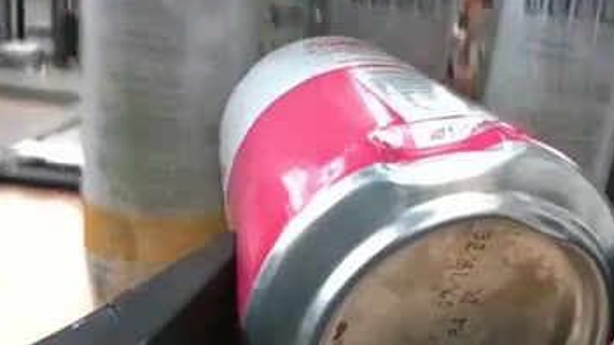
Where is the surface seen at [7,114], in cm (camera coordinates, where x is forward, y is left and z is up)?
(404.8, 199.0, 39.1)

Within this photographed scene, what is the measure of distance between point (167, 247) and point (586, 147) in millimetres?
149

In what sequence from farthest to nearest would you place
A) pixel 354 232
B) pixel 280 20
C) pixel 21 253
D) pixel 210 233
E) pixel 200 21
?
pixel 21 253 > pixel 280 20 > pixel 210 233 > pixel 200 21 > pixel 354 232

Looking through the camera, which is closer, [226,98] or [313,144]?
[313,144]

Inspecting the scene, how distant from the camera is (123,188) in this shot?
18.9cm

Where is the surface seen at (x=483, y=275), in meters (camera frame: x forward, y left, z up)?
(0.077, -0.025, -0.014)

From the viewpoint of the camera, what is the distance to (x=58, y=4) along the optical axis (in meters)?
5.56

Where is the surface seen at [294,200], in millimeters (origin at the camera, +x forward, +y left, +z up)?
(82, 1, -4)

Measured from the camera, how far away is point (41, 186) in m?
0.78

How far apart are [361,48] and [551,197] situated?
0.252 feet

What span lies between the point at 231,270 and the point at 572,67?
14.7 centimetres

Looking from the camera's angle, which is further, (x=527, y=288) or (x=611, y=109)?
(x=611, y=109)

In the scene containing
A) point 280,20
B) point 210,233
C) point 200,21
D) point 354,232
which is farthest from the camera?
point 280,20

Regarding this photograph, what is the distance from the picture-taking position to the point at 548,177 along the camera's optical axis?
0.252 ft

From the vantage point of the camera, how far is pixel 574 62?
7.24 inches

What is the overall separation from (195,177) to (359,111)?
0.11 meters

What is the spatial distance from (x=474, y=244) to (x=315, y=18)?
6.81 inches

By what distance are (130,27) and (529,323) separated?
0.461 feet

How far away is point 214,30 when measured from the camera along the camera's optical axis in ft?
0.58

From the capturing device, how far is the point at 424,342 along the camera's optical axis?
8.1cm

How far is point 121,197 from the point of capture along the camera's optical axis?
19.0 centimetres

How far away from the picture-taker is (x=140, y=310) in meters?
0.08

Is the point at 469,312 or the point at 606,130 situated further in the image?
the point at 606,130
